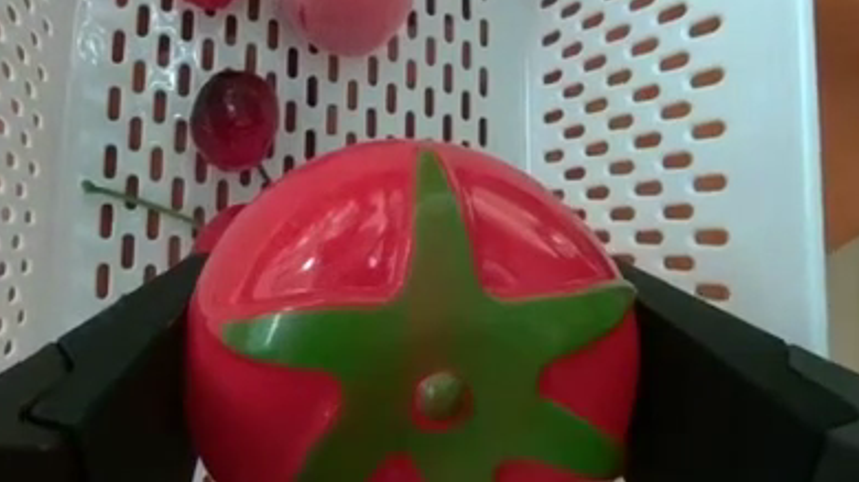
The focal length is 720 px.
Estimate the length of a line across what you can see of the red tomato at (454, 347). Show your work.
Real span ≈ 5.1 cm
Edge pixels: (186, 347), (637, 347)
Apparent span = 637 - 186 = 451 px
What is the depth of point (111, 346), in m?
0.074
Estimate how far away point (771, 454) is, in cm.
6.4
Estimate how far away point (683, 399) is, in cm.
7.7
